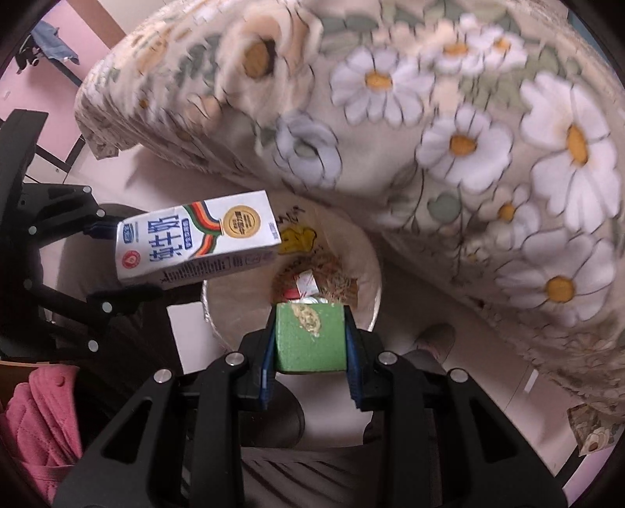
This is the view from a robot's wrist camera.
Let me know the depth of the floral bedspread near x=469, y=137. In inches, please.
I'd estimate 3.0 inches.

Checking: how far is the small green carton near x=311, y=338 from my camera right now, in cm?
9.4 centimeters.

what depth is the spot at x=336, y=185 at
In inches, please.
5.4 inches or so.

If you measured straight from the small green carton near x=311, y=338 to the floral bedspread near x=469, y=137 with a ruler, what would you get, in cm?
About 10.9 centimeters, straight-line.

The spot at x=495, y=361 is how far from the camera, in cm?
Maybe 43.5 centimeters.

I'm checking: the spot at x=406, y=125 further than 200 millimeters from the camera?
No

